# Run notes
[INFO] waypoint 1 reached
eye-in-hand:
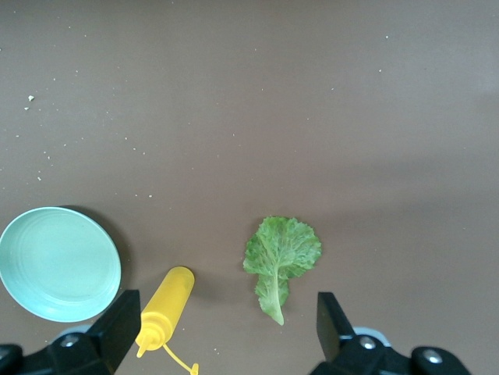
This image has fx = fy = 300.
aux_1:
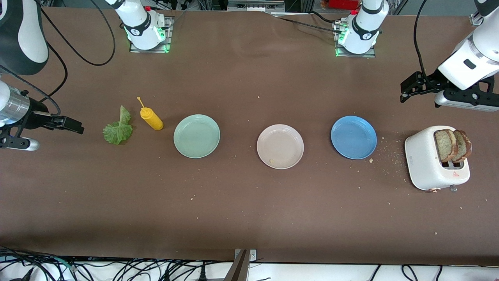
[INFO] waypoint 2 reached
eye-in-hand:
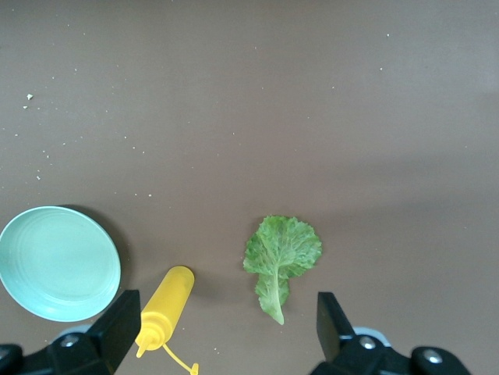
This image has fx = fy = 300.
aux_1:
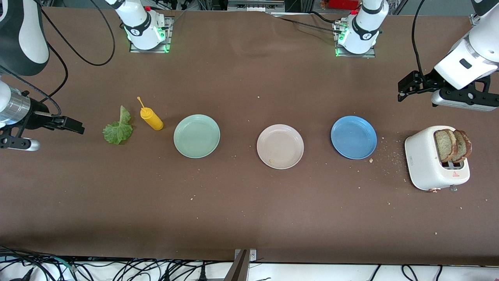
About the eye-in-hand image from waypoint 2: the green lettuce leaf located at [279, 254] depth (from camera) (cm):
47
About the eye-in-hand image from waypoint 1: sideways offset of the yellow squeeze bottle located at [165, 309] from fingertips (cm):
left by 10
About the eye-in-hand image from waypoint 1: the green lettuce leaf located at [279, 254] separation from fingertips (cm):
32
